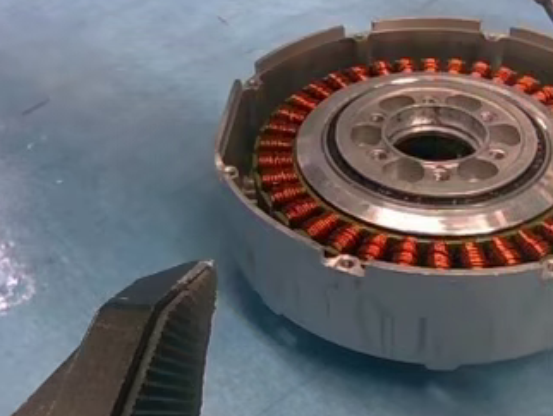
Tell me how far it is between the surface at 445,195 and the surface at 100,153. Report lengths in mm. around 111 mm
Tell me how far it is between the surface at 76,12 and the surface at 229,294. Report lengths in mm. around 166 mm
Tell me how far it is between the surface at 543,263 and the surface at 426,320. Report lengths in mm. around 22 mm
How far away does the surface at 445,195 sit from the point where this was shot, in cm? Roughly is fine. around 13 cm
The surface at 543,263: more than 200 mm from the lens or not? nope
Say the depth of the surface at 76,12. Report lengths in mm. around 274 mm
